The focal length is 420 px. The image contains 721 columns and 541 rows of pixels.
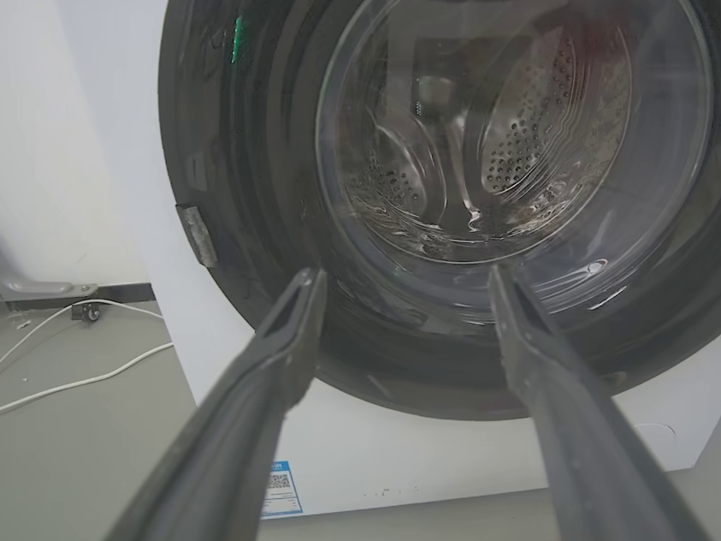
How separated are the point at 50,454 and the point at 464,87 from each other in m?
0.83

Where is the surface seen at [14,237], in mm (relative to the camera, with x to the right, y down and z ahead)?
(-765, -74, 1012)

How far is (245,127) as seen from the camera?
0.954 feet

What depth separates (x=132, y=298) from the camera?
1088mm

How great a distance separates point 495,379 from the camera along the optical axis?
0.39 metres

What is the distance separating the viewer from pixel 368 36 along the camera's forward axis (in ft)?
0.95

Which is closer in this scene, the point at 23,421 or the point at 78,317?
the point at 23,421

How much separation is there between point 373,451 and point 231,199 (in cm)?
32.9

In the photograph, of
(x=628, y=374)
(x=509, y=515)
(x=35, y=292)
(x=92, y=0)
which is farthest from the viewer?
(x=35, y=292)

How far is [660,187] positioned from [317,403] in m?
0.39

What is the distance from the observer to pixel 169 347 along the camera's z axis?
0.93 meters

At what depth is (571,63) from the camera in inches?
12.39

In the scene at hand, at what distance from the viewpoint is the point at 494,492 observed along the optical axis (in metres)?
0.54

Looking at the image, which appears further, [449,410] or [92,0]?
[449,410]

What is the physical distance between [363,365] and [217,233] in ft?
0.54

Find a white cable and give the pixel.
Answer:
[36, 397]

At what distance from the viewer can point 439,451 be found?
49.0 cm

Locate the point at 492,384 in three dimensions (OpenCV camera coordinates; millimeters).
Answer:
(123, 108, 388)
